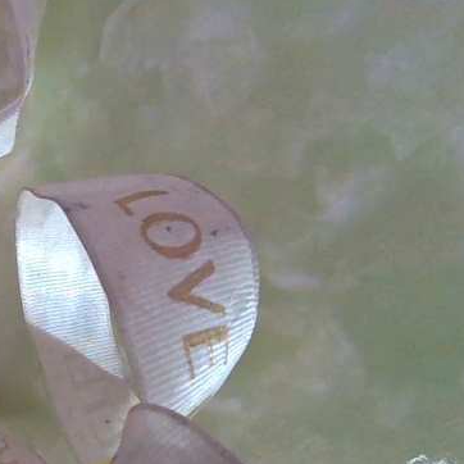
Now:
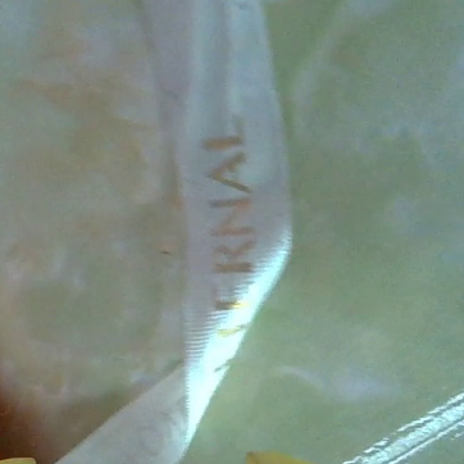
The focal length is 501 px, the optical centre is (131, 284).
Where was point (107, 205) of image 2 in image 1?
out of view
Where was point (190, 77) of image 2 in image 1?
[49, 9]
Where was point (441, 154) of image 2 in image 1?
[173, 81]
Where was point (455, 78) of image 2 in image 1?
[185, 37]
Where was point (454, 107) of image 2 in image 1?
[183, 54]
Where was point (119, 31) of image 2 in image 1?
out of view
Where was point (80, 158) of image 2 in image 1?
out of view
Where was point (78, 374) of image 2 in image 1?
out of view
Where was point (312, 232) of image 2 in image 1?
[96, 123]
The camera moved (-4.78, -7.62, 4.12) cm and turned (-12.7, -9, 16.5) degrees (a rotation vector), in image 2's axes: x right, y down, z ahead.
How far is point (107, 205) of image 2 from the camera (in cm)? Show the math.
In image 1: out of view, so can't triangulate
Estimated depth ≈ 13.3 cm
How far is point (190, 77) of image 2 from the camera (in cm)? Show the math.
In image 1: (49, 9)
Lens distortion: small
With the camera's turn undone = (49, 9) rotated by (12.7, 9, -16.5) degrees = (20, -116)
Parallax in y = -116 - 77 = -193 px
Pixels from centre = -116 - 284 = -400 px
Depth = (focal length · move down - pixels from centre · move ahead) / parallax = (501 · (-7.62) - (-400) · 4.12) / (-193) = (-3817.62 - (-1648)) / (-193) = -2169.62 / (-193) = 11.2 cm
